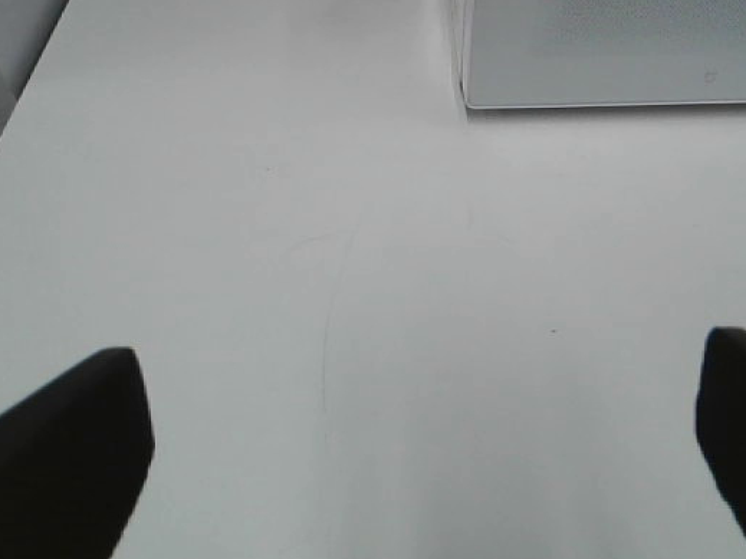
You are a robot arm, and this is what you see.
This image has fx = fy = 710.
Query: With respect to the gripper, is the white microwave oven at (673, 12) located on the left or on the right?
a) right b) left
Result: a
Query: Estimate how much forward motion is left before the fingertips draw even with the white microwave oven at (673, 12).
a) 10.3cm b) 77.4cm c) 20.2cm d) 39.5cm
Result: d
